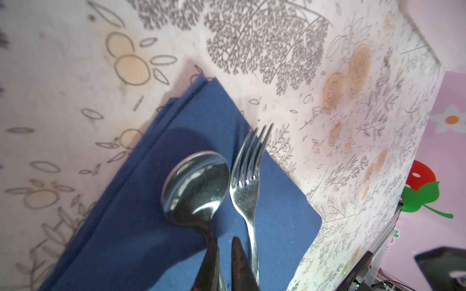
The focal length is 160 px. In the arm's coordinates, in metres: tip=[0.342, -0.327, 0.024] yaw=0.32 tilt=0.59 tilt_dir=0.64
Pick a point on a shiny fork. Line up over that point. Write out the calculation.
Shiny fork: at (245, 186)
Spot straight below the gripper: (218, 237)
Error right in the picture ≈ 0.019 m
Error up in the picture ≈ 0.028 m
Picture right, in the arm's axes = (cos(yaw), sin(yaw)) = (cos(0.32), sin(0.32)) = (0.949, 0.315)
Picture up, in the arm's axes = (-sin(yaw), cos(yaw)) = (-0.315, 0.949)
Move = error right * picture right + error up * picture up = 0.019 * (0.949, 0.315) + 0.028 * (-0.315, 0.949) = (0.009, 0.033) m
Target = tip + move = (0.342, -0.327) + (0.009, 0.033) = (0.351, -0.294) m
Distance to move = sqrt(0.009^2 + 0.033^2) = 0.034 m
Lined up already (within 0.02 m)? 0.034 >= 0.02, so no
